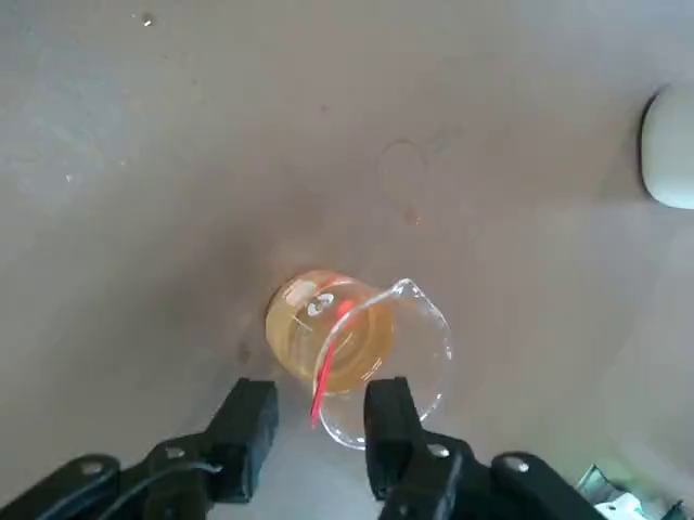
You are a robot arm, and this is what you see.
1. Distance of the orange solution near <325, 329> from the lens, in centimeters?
20.3
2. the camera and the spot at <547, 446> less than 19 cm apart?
nope
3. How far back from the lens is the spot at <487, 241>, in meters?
0.340
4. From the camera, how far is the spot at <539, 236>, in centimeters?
36.6
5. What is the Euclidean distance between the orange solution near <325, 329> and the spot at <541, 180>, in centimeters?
25.4
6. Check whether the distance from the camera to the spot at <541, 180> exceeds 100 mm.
yep
